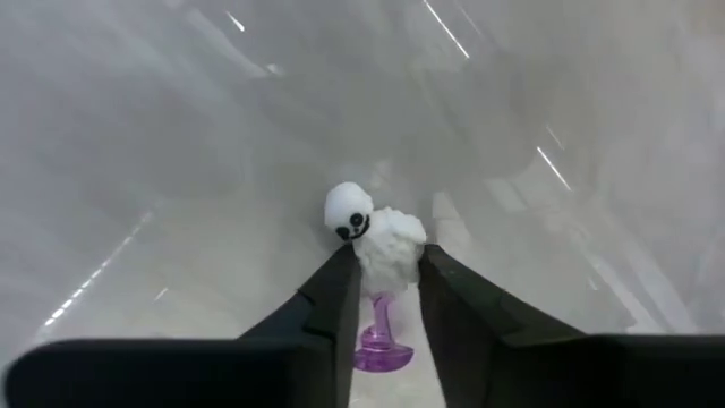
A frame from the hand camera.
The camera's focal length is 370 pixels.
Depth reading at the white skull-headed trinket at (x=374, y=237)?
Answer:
3.7 inches
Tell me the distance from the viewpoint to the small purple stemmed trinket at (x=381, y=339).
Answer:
4.5 inches
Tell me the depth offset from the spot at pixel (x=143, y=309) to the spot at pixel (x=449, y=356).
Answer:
-0.8 inches
